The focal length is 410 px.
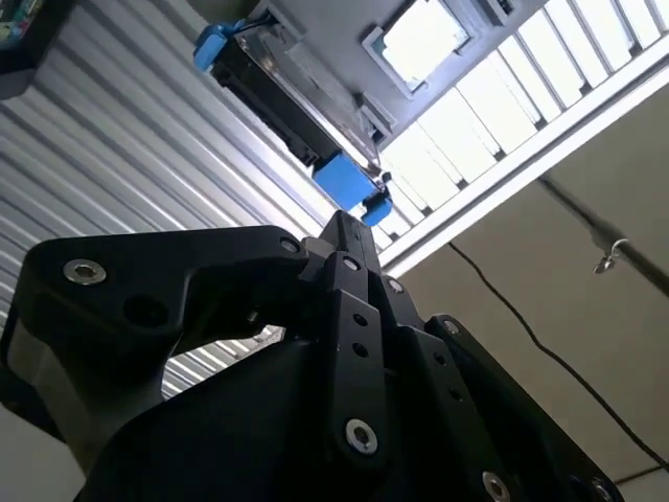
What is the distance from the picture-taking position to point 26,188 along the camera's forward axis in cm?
37.7

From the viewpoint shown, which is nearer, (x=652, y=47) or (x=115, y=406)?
(x=115, y=406)

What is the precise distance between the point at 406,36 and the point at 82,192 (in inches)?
12.34

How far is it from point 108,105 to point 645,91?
0.43 m

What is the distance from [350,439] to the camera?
62mm

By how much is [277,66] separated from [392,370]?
152mm

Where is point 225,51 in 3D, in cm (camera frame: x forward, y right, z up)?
(17.6, -4.6, 8.5)

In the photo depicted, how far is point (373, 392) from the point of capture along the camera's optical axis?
2.88 inches

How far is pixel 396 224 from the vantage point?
0.40 m

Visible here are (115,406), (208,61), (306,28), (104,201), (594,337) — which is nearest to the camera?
(115,406)

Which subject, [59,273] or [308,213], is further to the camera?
[308,213]

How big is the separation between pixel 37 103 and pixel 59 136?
0.03m

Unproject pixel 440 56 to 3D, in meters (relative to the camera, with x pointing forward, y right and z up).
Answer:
(0.297, 0.077, 0.140)

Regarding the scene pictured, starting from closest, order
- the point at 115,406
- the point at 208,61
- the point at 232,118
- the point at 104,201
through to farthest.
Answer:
the point at 115,406, the point at 208,61, the point at 232,118, the point at 104,201

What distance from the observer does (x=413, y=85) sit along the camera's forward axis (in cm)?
31.1

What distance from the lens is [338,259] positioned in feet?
0.38

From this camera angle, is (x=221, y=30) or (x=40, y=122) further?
(x=40, y=122)

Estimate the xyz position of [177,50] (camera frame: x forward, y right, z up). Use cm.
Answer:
(31.5, -12.0, 15.3)

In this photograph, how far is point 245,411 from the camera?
67 millimetres

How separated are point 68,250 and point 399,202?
1.084 feet

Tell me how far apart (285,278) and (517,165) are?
32.1 cm

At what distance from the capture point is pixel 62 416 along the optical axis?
0.220 ft

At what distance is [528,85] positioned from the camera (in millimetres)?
326
